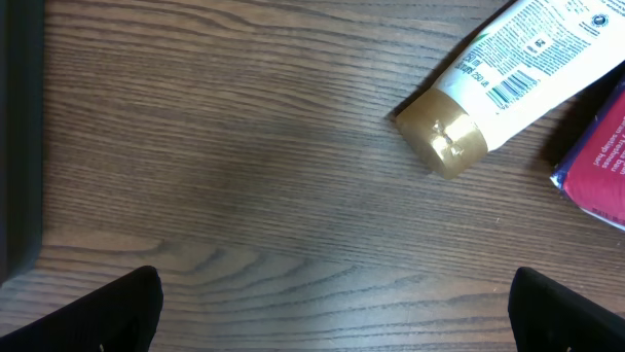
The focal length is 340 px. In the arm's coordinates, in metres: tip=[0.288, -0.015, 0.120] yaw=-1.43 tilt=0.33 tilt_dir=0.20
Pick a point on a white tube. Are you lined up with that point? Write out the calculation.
White tube: pixel (577, 26)
Going straight down, the gripper lands at: (332, 192)
Offset right in the image ~ 0.127 m
Offset up in the image ~ 0.097 m
Image right, in the arm's axes = (cos(yaw), sin(yaw)) = (cos(-1.43), sin(-1.43)) = (0.140, -0.990)
Image up, in the arm's axes = (-sin(yaw), cos(yaw)) = (0.990, 0.140)
Move = offset right * image right + offset up * image up = 0.127 * (0.140, -0.990) + 0.097 * (0.990, 0.140) = (0.114, -0.112) m
Target = tip + move = (0.288, -0.015) + (0.114, -0.112) = (0.402, -0.127) m
Distance to move = sqrt(0.114**2 + (-0.112)**2) = 0.160 m
Lined up (within 0.02 m)? 0.160 >= 0.02, so no
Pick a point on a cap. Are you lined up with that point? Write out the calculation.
Cap: pixel (442, 134)
Going straight down, the gripper lands at: (332, 192)
Offset right in the image ~ 0.056 m
Offset up in the image ~ 0.041 m
Image right, in the arm's axes = (cos(yaw), sin(yaw)) = (cos(-1.43), sin(-1.43)) = (0.140, -0.990)
Image up, in the arm's axes = (-sin(yaw), cos(yaw)) = (0.990, 0.140)
Move = offset right * image right + offset up * image up = 0.056 * (0.140, -0.990) + 0.041 * (0.990, 0.140) = (0.048, -0.050) m
Target = tip + move = (0.288, -0.015) + (0.048, -0.050) = (0.336, -0.065) m
Distance to move = sqrt(0.048**2 + (-0.050)**2) = 0.069 m
Lined up (within 0.02 m)? 0.069 >= 0.02, so no
